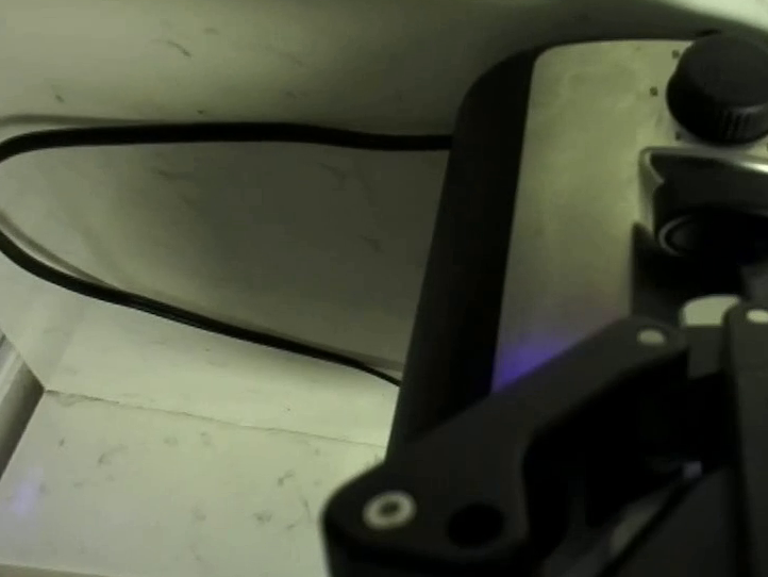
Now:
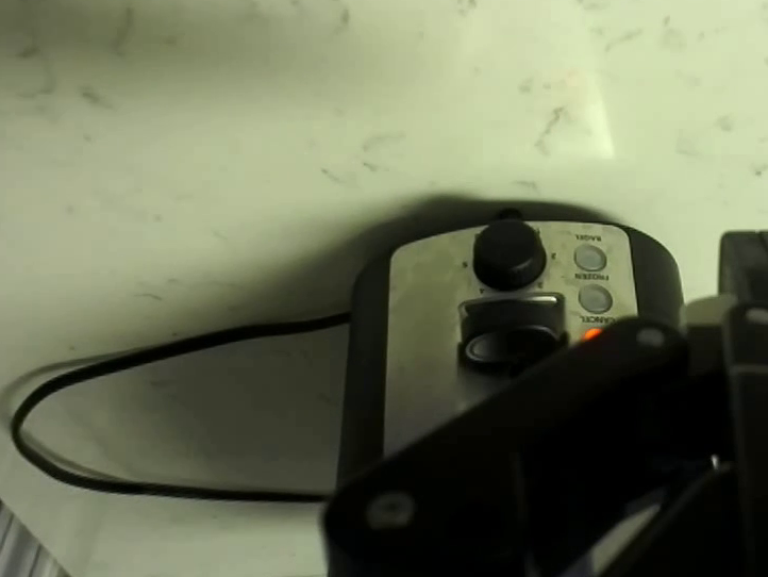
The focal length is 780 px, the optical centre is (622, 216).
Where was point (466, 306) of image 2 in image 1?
[651, 155]
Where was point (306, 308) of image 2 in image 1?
[385, 116]
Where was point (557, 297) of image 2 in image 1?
out of view
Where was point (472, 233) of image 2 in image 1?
[669, 49]
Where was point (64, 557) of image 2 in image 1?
[29, 353]
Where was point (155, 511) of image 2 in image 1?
[140, 328]
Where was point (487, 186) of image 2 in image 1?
out of view
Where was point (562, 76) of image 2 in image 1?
out of view
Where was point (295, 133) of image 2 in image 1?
out of view
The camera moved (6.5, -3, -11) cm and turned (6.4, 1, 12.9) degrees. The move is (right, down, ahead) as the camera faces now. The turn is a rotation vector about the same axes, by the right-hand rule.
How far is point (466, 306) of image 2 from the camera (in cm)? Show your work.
In image 1: (651, 155)
Lens distortion: small
Without the rotation = (651, 155) rotated by (-6.4, -1, -12.9) degrees = (633, 238)
Shift in x = 633 - 466 = 167 px
Pixels from centre = 633 - 622 = 11 px
Depth = (focal length * move right - pixels from centre * move ahead) / shift = (780 * 6.5 - 11 * (-11)) / 167 = (5070 - (-121)) / 167 = 5191 / 167 = 31.1 cm
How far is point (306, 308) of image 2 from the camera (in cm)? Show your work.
In image 1: (385, 116)
Lens distortion: small
Without the rotation = (385, 116) rotated by (-6.4, -1, -12.9) degrees = (365, 260)
Shift in x = 365 - 306 = 59 px
Pixels from centre = 365 - 622 = -257 px
Depth = (focal length * move right - pixels from centre * move ahead) / shift = (780 * 6.5 - (-257) * (-11)) / 59 = (5070 - 2827) / 59 = 2243 / 59 = 38.0 cm
